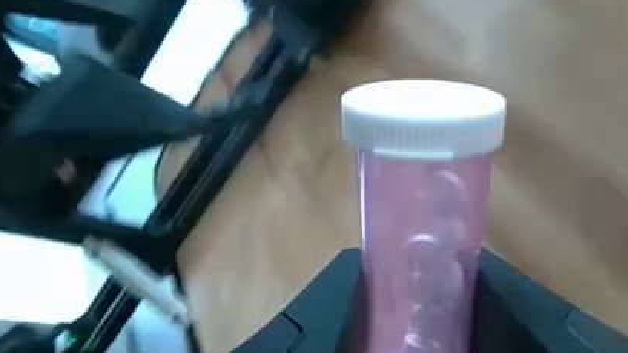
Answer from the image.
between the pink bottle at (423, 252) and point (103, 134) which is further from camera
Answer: point (103, 134)
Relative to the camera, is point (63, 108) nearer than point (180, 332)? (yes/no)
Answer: Yes.
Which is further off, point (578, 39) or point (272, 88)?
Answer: point (272, 88)
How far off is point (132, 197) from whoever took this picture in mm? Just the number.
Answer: 690
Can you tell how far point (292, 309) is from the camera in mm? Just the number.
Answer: 76
